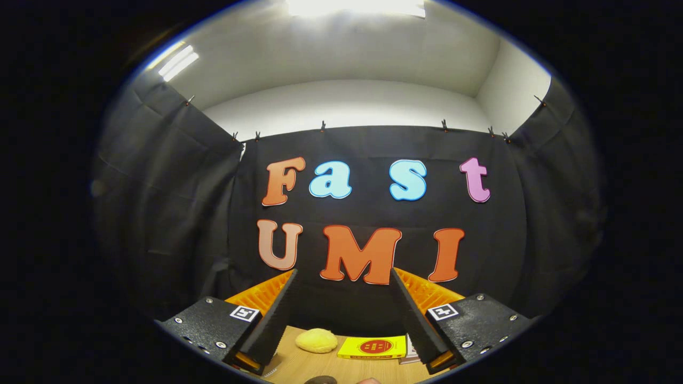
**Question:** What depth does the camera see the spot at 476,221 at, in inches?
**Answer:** 26.8 in

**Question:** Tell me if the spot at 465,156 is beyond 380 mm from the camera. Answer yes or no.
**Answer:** yes

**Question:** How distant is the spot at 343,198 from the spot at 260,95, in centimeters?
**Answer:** 234.4 cm

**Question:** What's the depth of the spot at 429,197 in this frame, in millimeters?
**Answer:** 775 mm

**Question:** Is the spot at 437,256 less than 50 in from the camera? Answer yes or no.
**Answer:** yes

